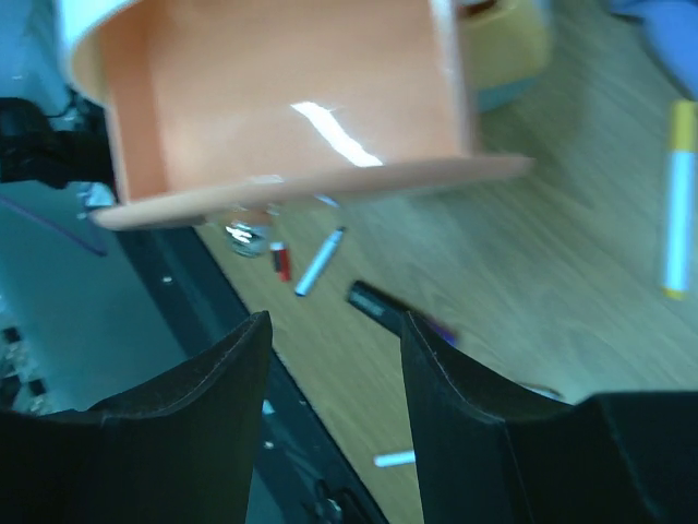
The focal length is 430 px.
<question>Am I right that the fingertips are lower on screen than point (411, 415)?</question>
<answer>No.</answer>
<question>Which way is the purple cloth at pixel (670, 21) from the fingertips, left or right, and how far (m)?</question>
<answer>Close to 0.194 metres to the right.</answer>
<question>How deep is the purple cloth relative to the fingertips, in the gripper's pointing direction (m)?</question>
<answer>I'd say 0.186 metres.</answer>
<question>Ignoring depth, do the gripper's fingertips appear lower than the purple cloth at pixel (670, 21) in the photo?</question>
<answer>Yes.</answer>
